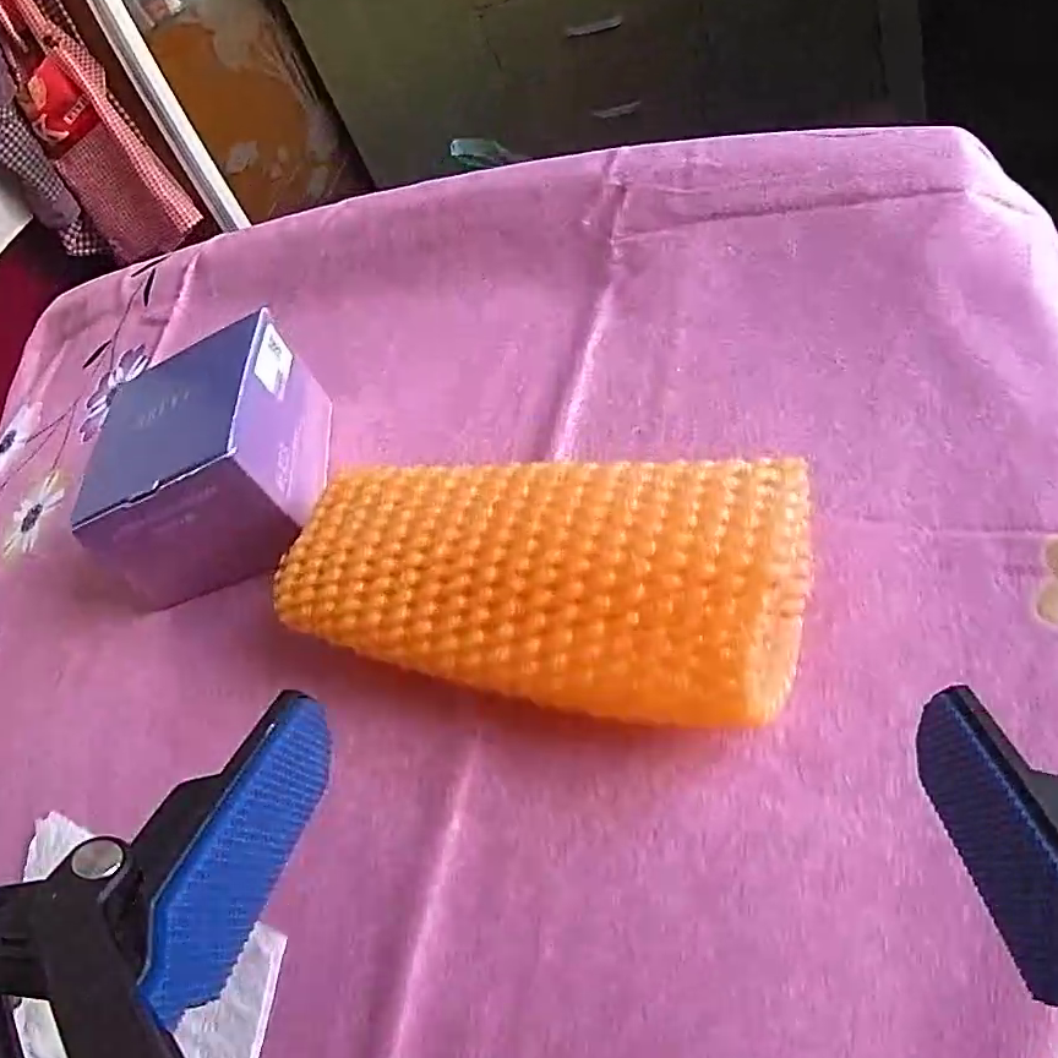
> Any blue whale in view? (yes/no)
No
> Give a pixel on the box, and its distance along the optical axis in centimeters.
(x=200, y=475), 20.3cm
> At which pixel can you see a foam sleeve, and how far away, in centimeters?
(x=549, y=592), 17.3cm
